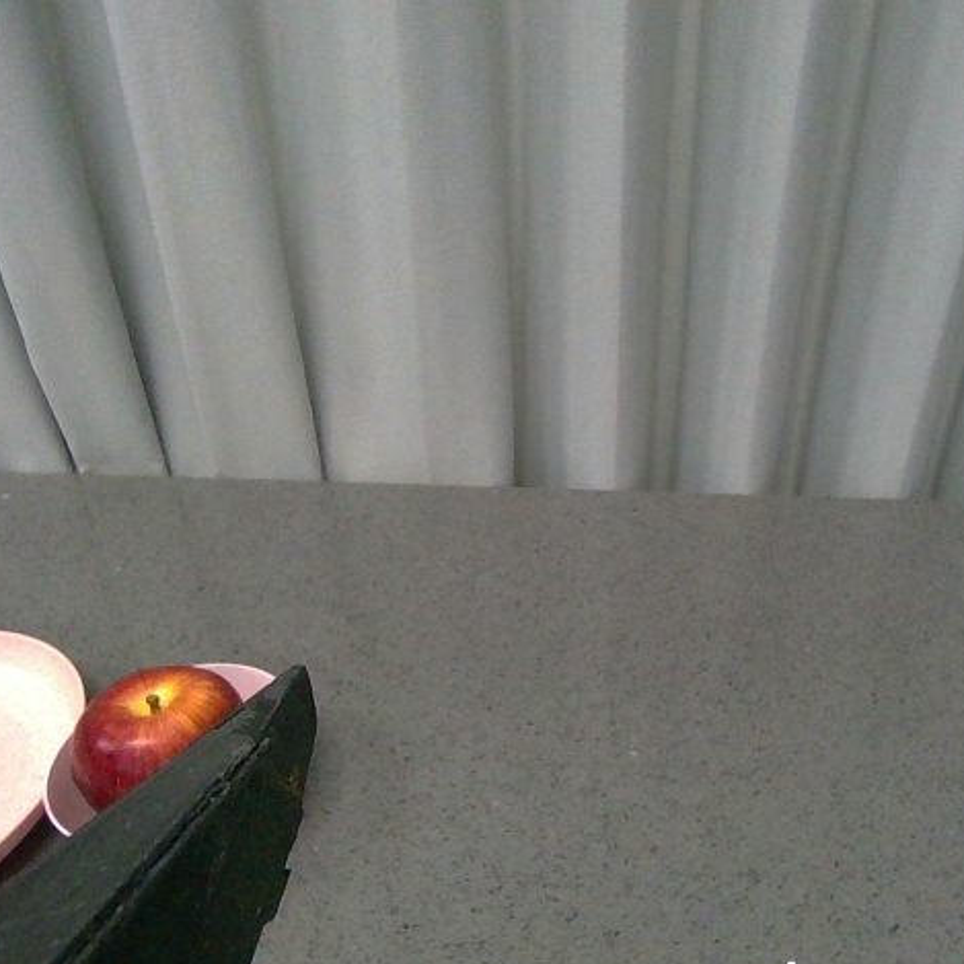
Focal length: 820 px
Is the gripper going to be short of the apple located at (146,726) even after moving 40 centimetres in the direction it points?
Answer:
No.
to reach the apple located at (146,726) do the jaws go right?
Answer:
No.
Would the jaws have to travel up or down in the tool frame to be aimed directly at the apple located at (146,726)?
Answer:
Down.
